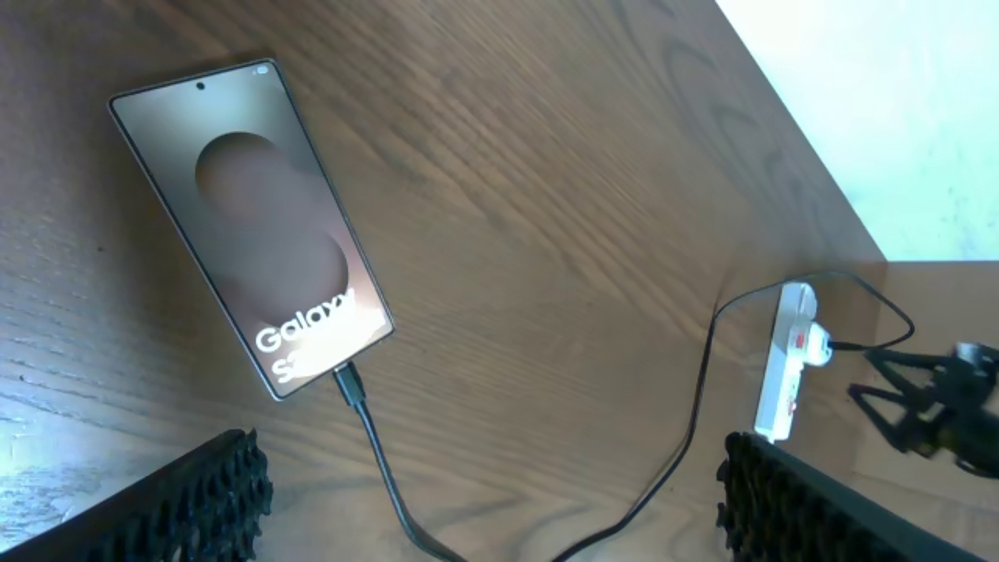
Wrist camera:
where is the white adapter relative to the camera? answer as x, y, z in inches, using x forward, y left, z up.

(25.1, -14.7, -2.8)

Suppose the camera sits at the origin with axes x forward, y left, z up. Where, in inches, is the phone?

(9.4, 5.5, 2.9)

